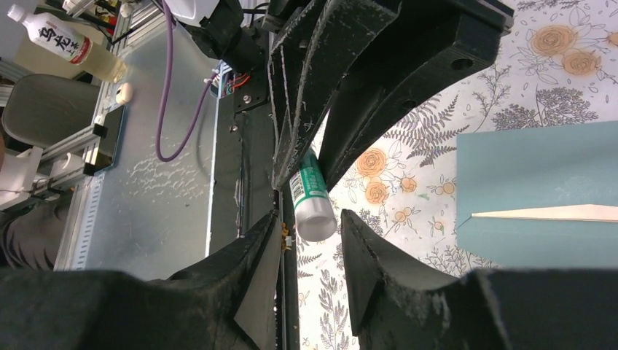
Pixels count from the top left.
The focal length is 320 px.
Robot self-check: advance 3.8 cm in gripper direction; still short of the plain cream paper letter at (554,212)? Reply YES or NO. Answer: YES.
Could you work out how far sideways the hand must move to line up with the plain cream paper letter at (554,212), in cm? Count right as positive. Answer: +22.8
